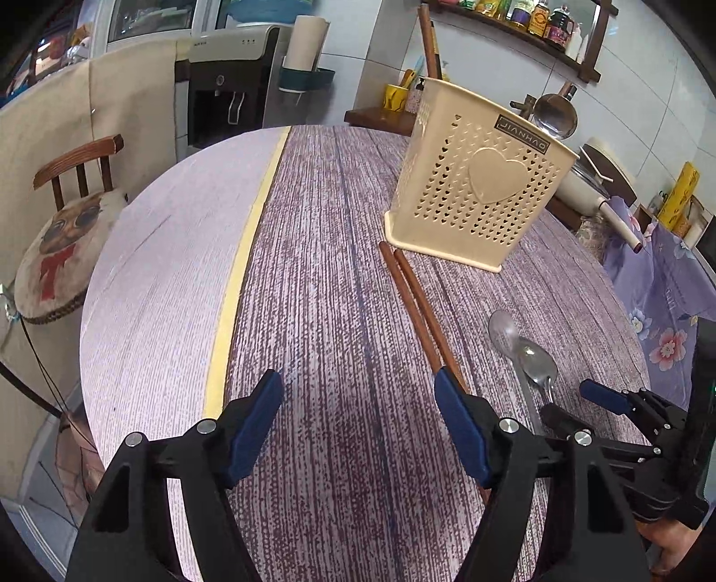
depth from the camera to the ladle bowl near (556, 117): 17 cm
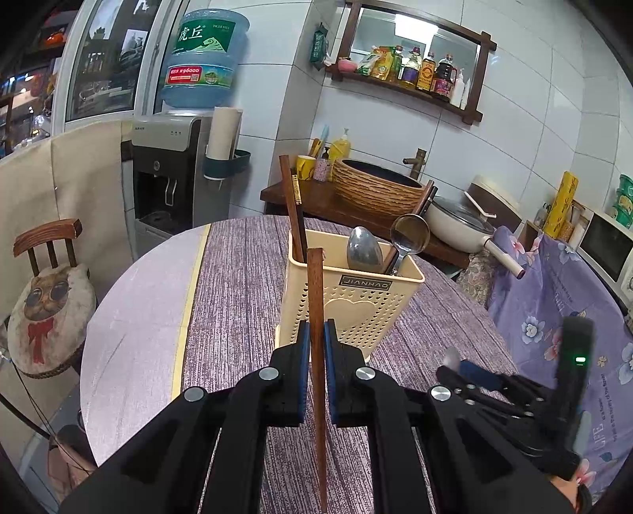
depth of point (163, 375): 23 cm
